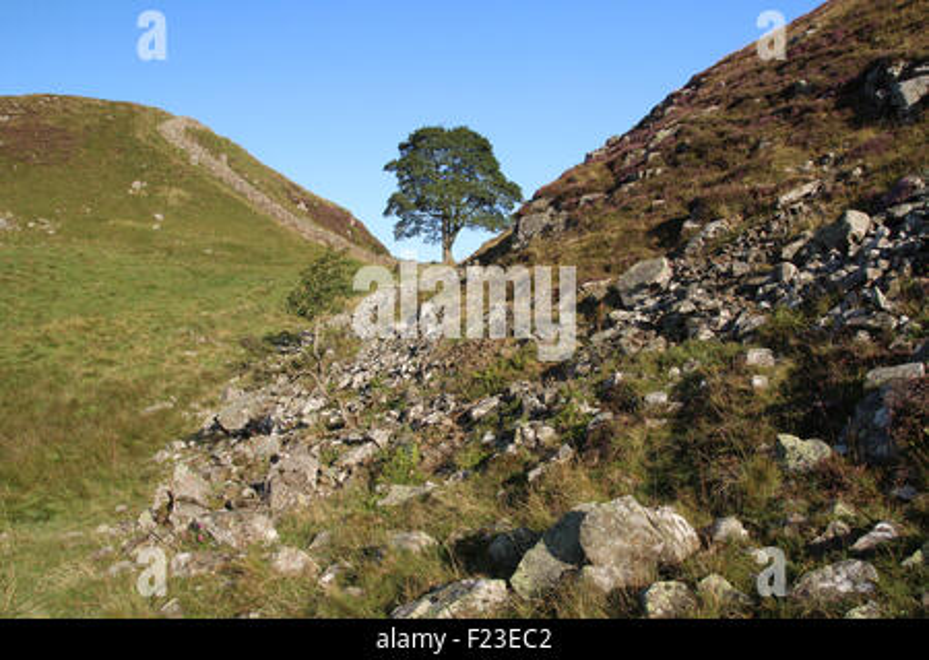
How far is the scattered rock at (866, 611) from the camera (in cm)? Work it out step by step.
Edge pixels: (844, 614), (882, 612)
Actual size ≈ 27.5 cm
Apparent size = √((882 - 844)² + (614 - 612)²) = 38 px
Focal length ≈ 490 px
Depth = focal length · actual size / apparent size = 490 · 27.5 / 38 = 354.6 cm
